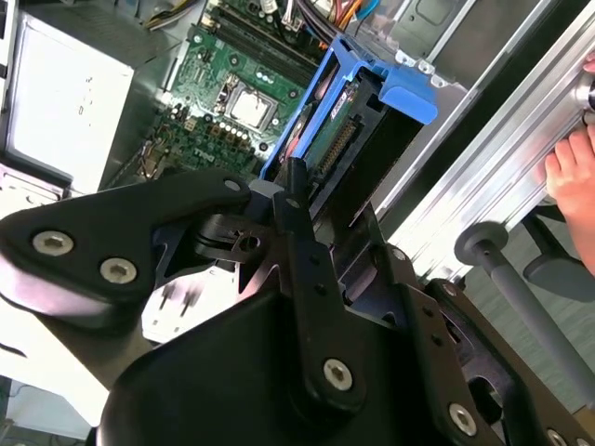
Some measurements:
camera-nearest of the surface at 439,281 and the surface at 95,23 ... The surface at 439,281.
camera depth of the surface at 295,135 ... 16.9 centimeters.
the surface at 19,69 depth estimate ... 27.4 centimeters.
